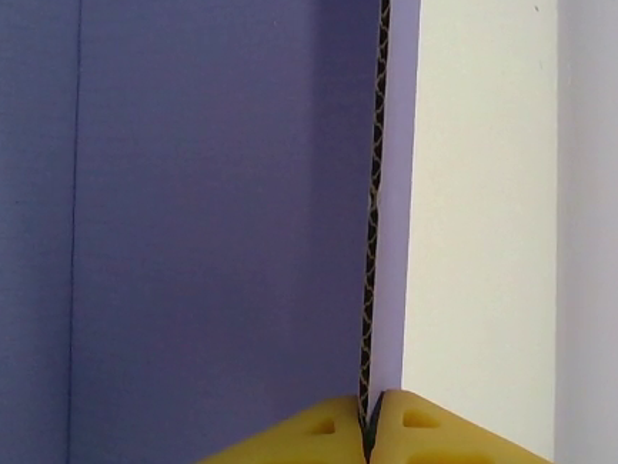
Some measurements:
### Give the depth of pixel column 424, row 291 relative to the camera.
Approx. 31.5cm

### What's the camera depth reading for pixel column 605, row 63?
Approx. 43.6cm

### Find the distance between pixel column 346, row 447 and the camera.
Approx. 7.4cm

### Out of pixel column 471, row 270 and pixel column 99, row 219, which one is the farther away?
Pixel column 471, row 270

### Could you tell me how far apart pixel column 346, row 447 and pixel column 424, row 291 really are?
Approx. 24.9cm

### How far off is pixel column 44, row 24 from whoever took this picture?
Approx. 15.1cm

